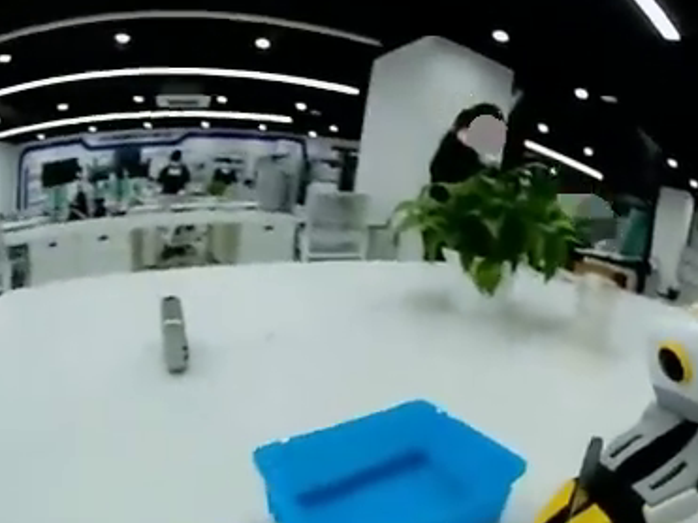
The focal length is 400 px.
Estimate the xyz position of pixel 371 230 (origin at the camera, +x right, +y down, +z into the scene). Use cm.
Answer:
(17.9, -25.4, 325.6)

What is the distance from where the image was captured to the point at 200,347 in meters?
0.544

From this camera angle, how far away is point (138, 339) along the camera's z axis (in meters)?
0.552

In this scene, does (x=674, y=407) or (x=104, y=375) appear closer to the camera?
(x=674, y=407)

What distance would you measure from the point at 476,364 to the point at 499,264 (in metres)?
0.249

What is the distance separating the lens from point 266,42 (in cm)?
381.8

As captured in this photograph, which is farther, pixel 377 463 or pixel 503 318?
pixel 503 318

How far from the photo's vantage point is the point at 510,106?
3.497m

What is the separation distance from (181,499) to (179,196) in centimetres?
516.4

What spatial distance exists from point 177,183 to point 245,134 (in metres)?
1.097

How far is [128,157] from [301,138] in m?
2.439

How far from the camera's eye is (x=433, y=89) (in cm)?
320.5

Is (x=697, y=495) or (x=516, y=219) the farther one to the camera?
(x=516, y=219)

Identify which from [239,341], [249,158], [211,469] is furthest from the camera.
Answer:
[249,158]

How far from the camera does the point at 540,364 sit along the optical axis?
0.554 m

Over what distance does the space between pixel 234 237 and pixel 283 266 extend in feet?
6.074

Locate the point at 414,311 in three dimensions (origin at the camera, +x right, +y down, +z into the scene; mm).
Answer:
(132, 100, 785)

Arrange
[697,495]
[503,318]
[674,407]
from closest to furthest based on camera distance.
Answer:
[697,495], [674,407], [503,318]

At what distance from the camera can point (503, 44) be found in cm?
320.2

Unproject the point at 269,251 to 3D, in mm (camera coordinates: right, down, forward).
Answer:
(-573, -88, 2850)

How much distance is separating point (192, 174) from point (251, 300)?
487.2cm

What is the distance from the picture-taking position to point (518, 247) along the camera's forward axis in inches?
27.73

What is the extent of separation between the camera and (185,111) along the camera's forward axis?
492.2cm
